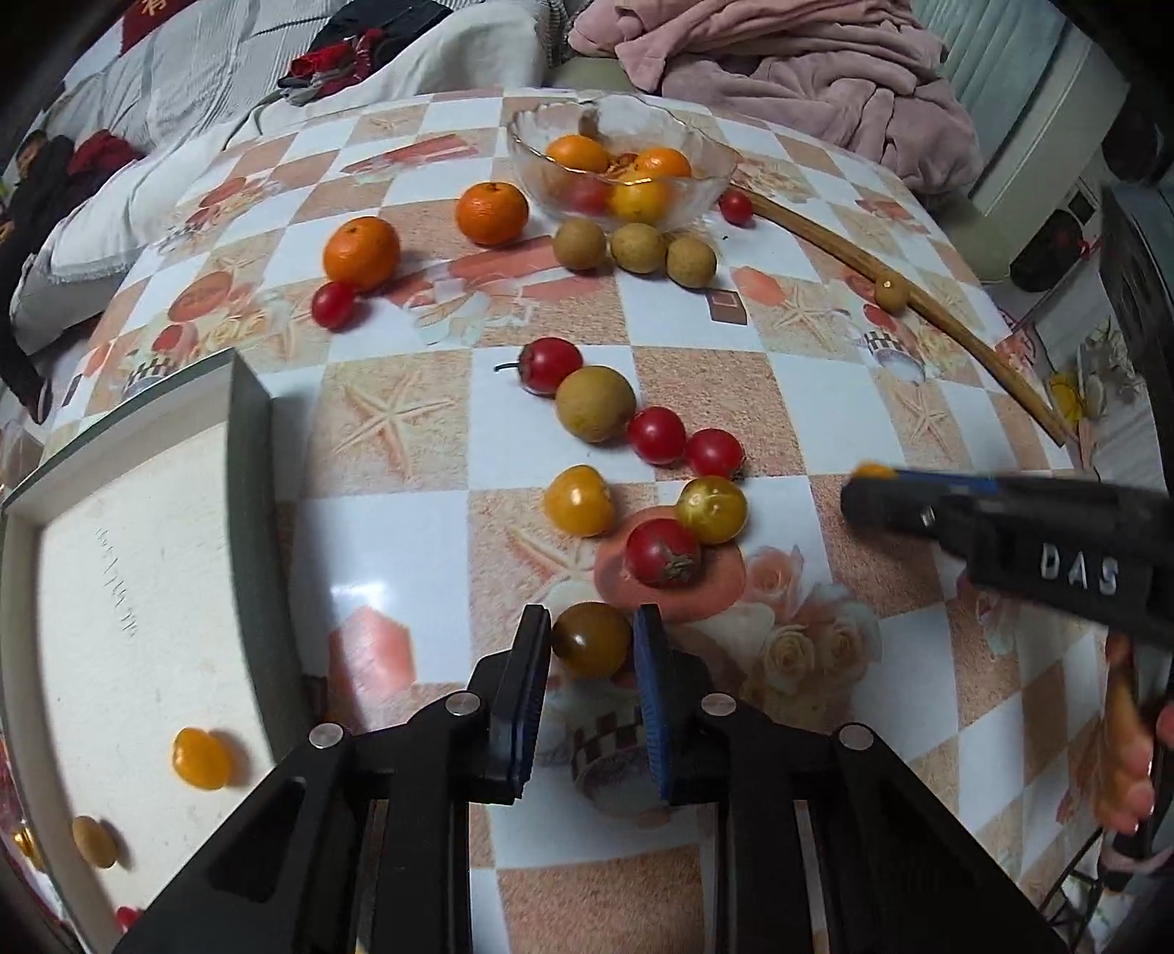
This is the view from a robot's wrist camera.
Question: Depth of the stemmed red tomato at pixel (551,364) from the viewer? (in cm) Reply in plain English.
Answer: From where the picture was taken, the stemmed red tomato at pixel (551,364) is about 15 centimetres away.

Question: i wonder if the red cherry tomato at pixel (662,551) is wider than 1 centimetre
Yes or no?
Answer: yes

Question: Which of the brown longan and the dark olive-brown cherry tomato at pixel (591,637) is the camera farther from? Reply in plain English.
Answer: Of the brown longan and the dark olive-brown cherry tomato at pixel (591,637), the one with the larger depth is the brown longan.

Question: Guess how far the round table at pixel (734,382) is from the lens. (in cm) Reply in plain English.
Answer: The z-distance from the camera to the round table is 18 centimetres.

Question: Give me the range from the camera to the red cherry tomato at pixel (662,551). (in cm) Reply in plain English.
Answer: Looking through the camera, the red cherry tomato at pixel (662,551) is about 13 centimetres away.

